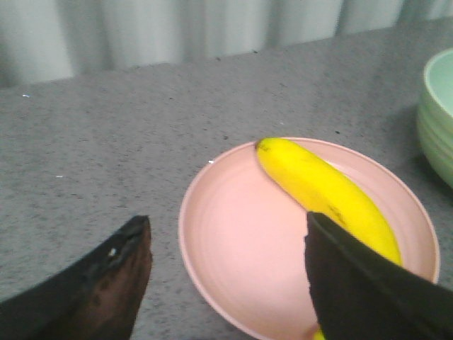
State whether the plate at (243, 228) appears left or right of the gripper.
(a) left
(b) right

(b) right

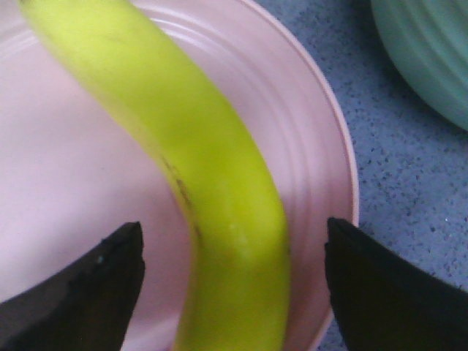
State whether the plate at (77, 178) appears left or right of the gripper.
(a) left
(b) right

(a) left

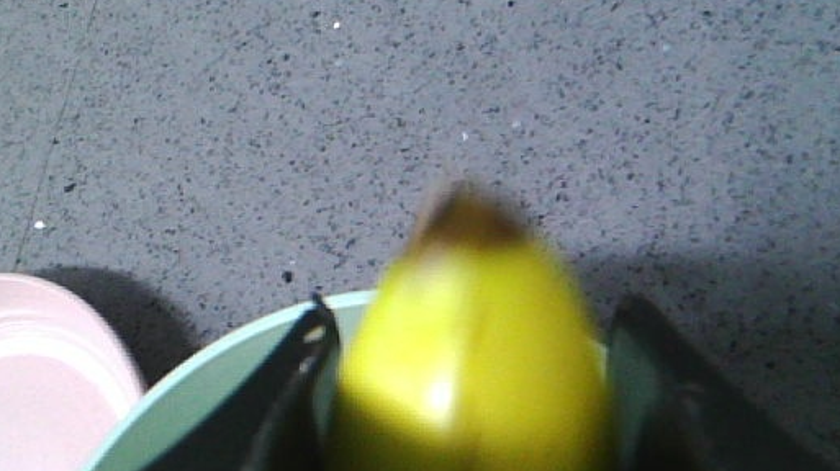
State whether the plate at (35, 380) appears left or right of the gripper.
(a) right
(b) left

(b) left

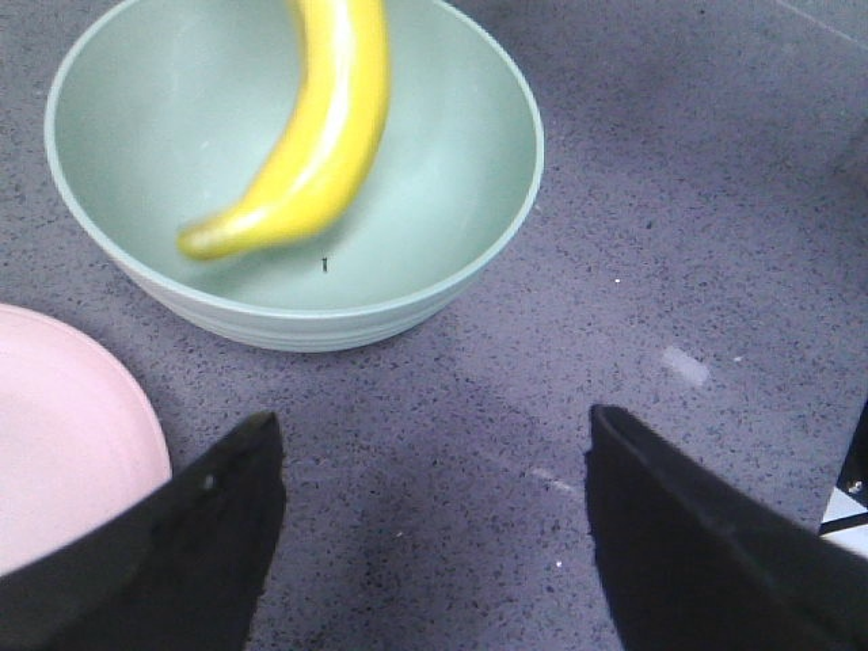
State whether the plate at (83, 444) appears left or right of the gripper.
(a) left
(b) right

(a) left

